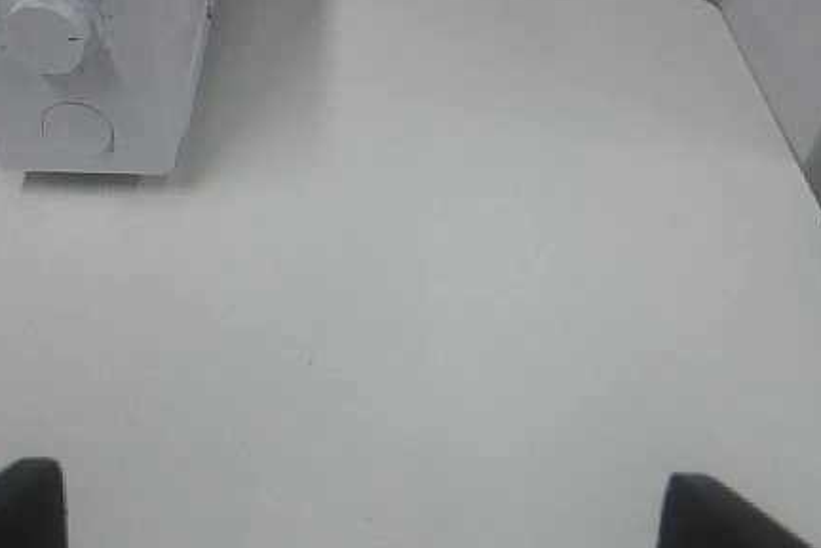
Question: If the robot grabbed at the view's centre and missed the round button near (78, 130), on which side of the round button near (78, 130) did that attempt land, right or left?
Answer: right

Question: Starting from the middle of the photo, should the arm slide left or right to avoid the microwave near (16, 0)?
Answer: right

